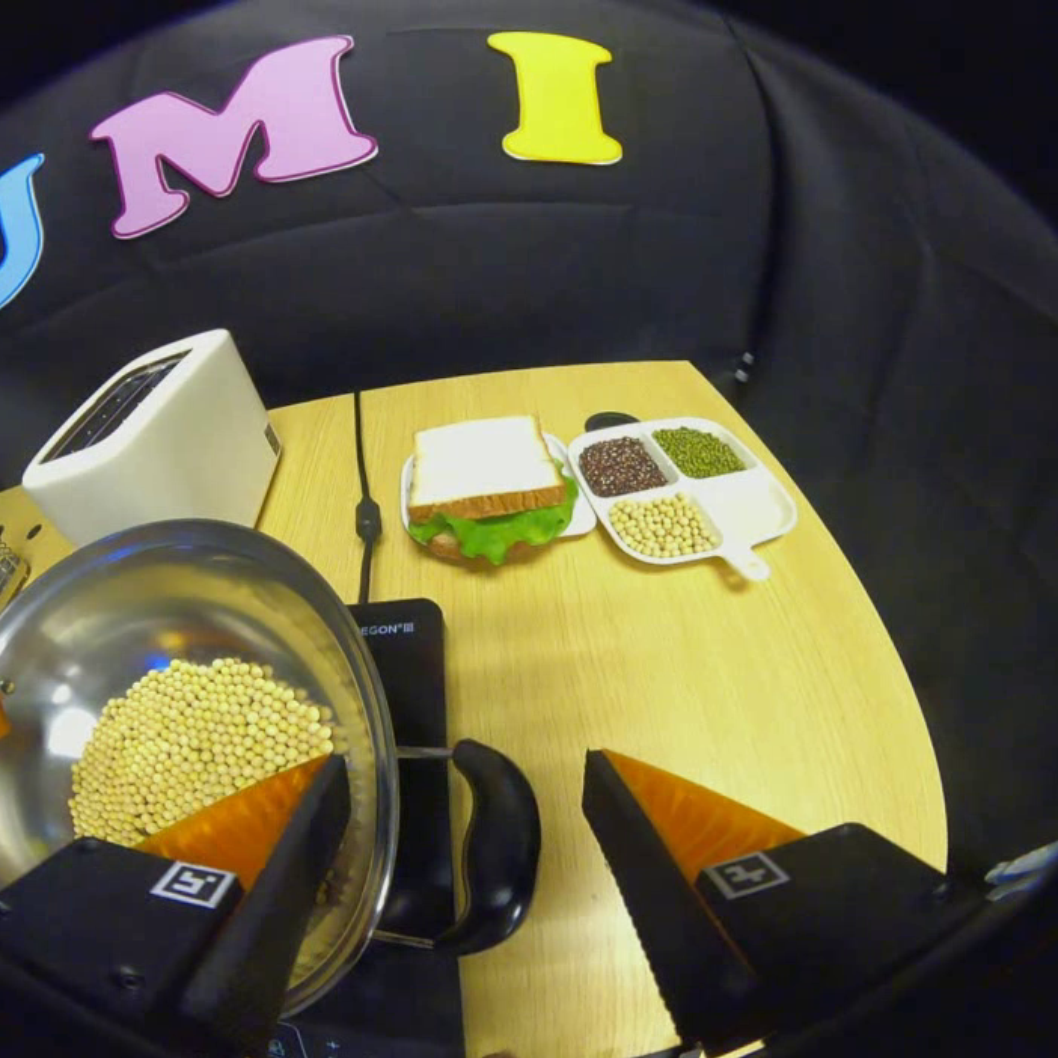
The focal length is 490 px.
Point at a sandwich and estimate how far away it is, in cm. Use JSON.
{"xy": [489, 502], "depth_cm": 32.0}
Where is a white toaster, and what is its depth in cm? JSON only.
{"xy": [160, 454], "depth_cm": 27.8}
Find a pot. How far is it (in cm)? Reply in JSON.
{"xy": [187, 590], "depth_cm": 22.7}
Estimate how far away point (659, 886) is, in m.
0.07
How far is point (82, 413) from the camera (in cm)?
30.8
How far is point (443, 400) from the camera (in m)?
0.52
